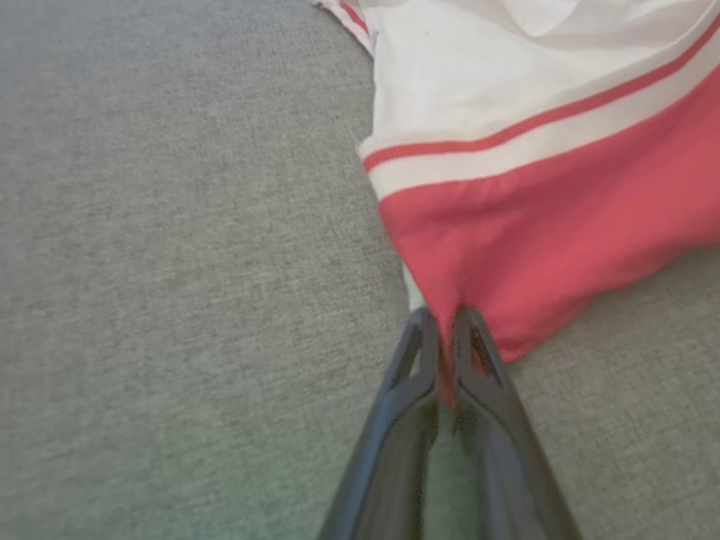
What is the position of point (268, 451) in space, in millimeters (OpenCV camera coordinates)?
(-19, 37, 94)

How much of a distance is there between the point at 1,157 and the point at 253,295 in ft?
0.302

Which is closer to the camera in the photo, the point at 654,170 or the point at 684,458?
the point at 684,458

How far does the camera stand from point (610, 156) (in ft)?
0.365

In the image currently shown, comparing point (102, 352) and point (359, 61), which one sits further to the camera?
point (359, 61)

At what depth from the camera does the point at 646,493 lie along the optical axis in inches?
3.28

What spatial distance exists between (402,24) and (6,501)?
0.538 ft

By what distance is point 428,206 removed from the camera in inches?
4.16

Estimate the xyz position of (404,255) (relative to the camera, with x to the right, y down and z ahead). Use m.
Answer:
(0.011, -0.004, 0.105)

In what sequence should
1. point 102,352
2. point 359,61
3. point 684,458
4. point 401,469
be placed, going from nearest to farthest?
1. point 401,469
2. point 684,458
3. point 102,352
4. point 359,61

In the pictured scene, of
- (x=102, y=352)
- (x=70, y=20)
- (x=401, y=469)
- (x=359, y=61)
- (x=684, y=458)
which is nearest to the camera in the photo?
(x=401, y=469)

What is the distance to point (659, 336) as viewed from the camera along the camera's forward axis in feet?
0.326

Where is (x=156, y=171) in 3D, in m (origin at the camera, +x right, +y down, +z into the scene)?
(-0.056, -0.028, 0.136)

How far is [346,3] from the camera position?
17.7 cm

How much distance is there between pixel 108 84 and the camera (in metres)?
0.161

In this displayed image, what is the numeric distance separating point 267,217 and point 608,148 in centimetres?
9.5

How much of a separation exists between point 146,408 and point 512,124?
0.111 m

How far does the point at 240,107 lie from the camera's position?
150mm

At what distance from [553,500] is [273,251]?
0.286 feet

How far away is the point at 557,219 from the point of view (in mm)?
109

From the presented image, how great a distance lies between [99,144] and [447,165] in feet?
0.339

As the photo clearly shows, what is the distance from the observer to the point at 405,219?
106 millimetres

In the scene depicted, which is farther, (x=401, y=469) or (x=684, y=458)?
(x=684, y=458)
